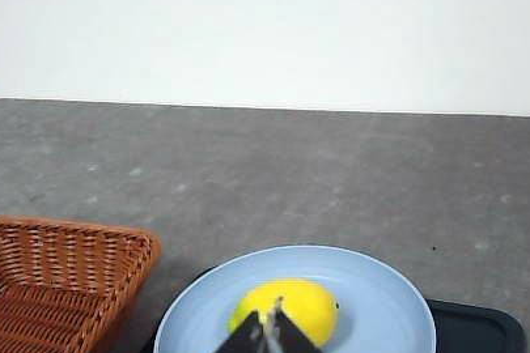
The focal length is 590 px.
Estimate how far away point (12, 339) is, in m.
0.474
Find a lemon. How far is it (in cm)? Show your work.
Pixel: (309, 302)
Endpoints: (239, 300), (336, 316)
Span in pixels = sqrt((336 - 239)**2 + (316 - 300)**2) = 98 px
Actual span ~ 6.8 cm
Distance = focal length * actual span / span in pixels = 590 * 6.8 / 98 = 40.9 cm
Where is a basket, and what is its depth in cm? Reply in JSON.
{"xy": [0, 324], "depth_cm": 49.0}
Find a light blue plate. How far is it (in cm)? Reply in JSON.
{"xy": [381, 345], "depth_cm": 42.0}
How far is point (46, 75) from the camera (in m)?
0.934
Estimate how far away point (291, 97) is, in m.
0.810
